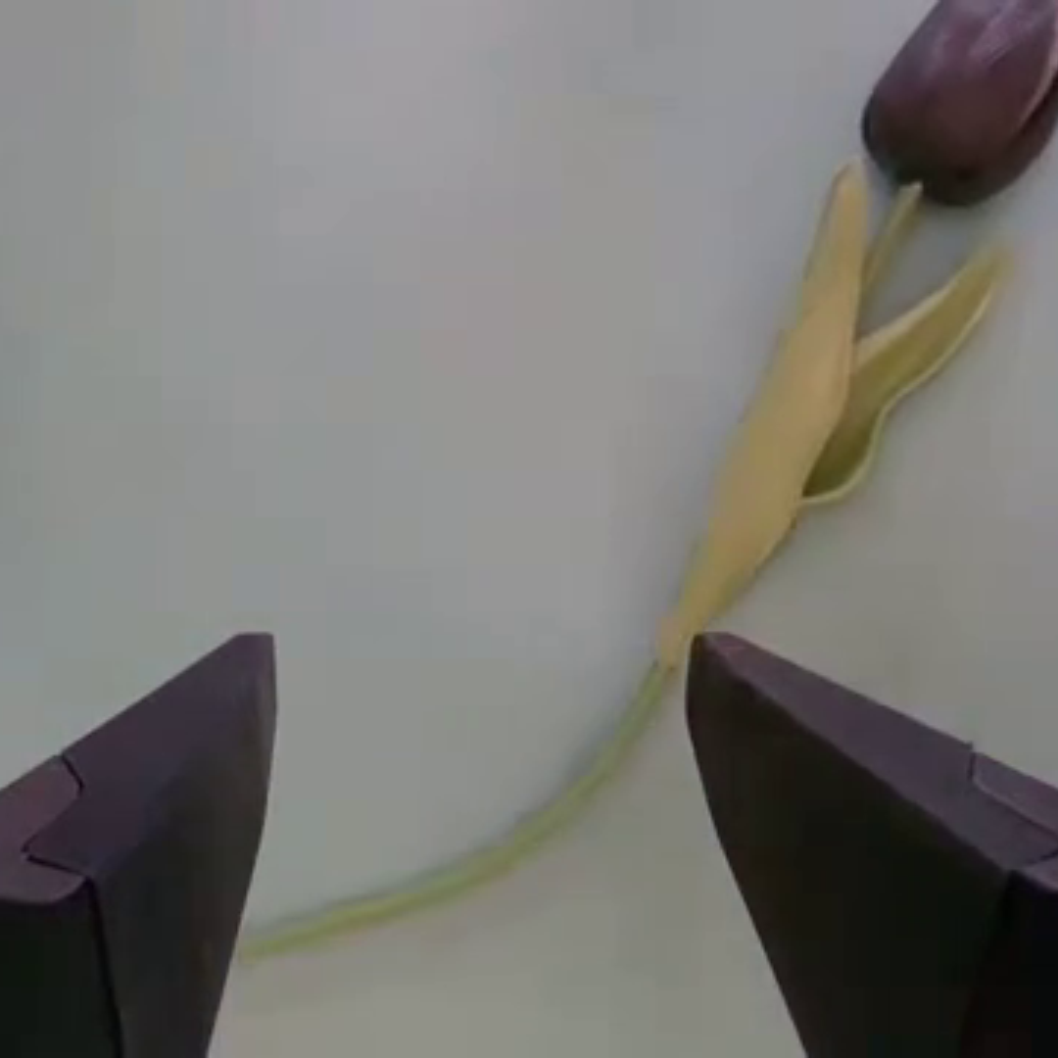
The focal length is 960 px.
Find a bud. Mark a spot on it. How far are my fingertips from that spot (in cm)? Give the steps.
Where the fingertips would meet: at (511, 686), depth ~ 10.9 cm
Bud: at (974, 95), depth ~ 17.7 cm
Forward = object depth - fingertip depth = 17.7 - 10.9 = 6.8 cm
Right of the fingertips ~ 9.4 cm
Down from the fingertips ~ -9.9 cm
Straight-line distance = sqrt(forward**2 + right**2 + down**2) = sqrt(6.8**2 + 9.4**2 + (-9.9)**2) = 15.3 cm
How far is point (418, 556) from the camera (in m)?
0.23
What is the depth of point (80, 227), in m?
0.28
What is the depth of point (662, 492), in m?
0.21
